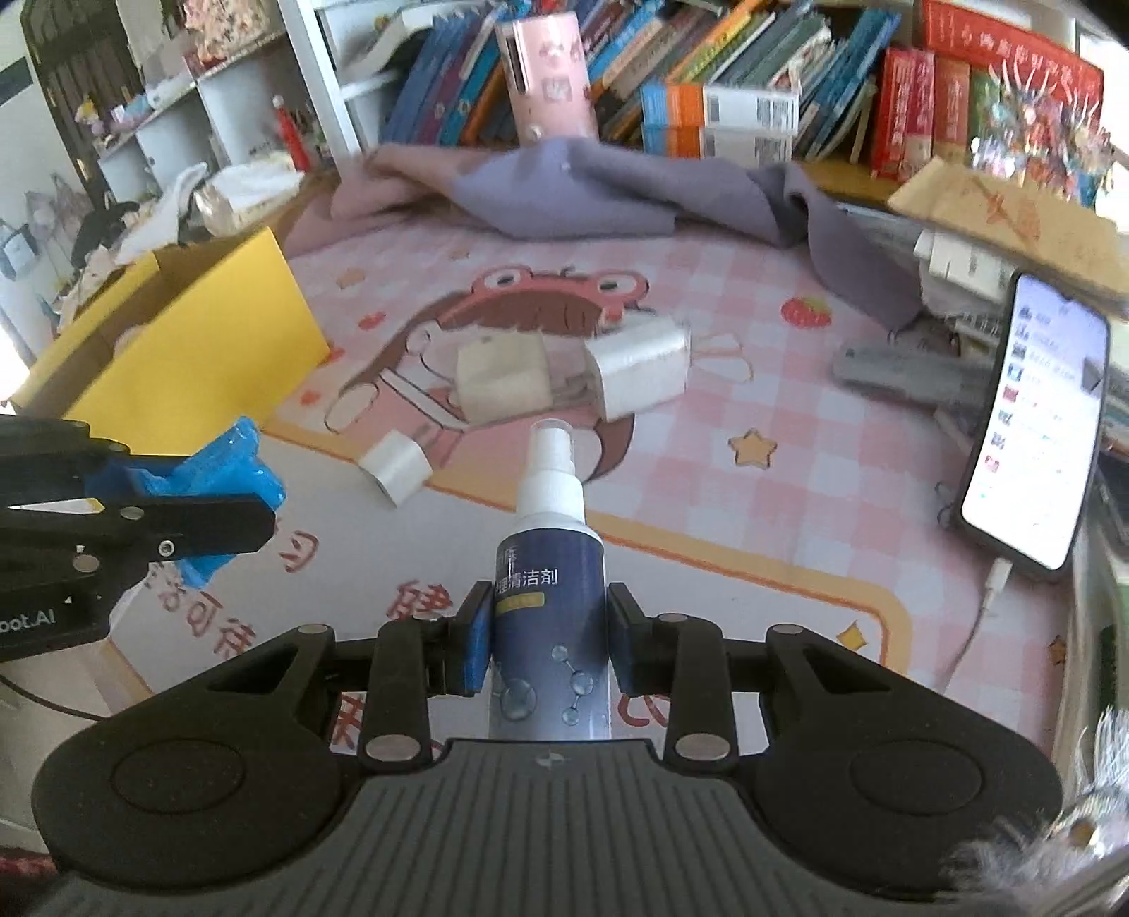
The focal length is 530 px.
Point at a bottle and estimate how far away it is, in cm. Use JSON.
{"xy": [550, 612], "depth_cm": 12.2}
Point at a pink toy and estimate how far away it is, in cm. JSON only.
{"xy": [542, 49], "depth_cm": 37.8}
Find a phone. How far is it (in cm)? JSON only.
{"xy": [997, 492], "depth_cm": 18.1}
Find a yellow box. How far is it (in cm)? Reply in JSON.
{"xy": [229, 338], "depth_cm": 29.9}
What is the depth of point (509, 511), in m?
0.261
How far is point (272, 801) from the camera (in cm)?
4.2
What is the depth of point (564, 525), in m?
0.138
